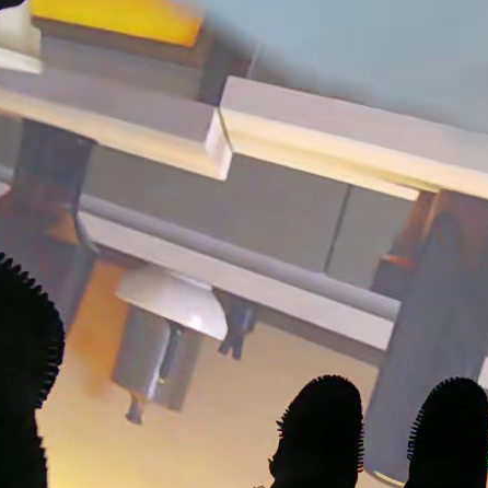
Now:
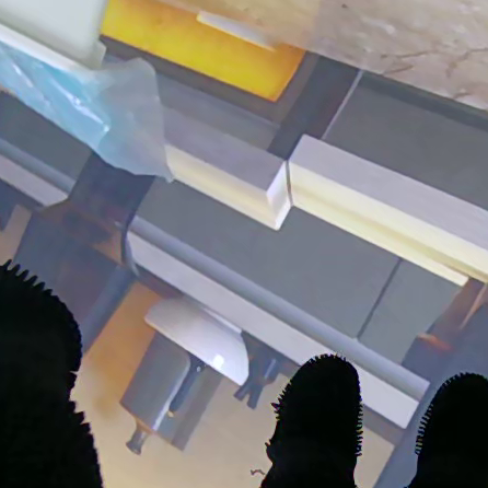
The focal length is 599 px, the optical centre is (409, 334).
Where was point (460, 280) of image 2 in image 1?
[411, 195]
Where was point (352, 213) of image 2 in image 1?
[293, 148]
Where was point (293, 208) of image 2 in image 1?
[235, 155]
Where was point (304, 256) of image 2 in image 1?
[257, 202]
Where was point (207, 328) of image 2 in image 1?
[178, 292]
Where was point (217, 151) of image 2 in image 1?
[145, 110]
